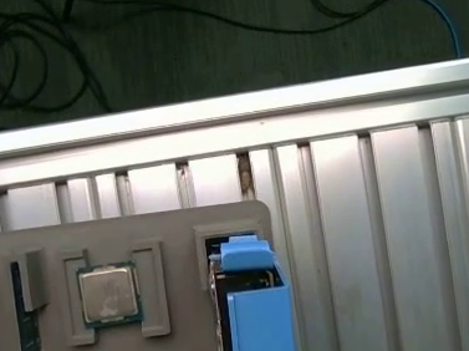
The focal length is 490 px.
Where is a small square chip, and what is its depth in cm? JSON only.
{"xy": [110, 290], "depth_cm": 30.1}
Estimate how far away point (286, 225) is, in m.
0.322
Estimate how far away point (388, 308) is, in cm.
32.3
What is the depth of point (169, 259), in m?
0.312
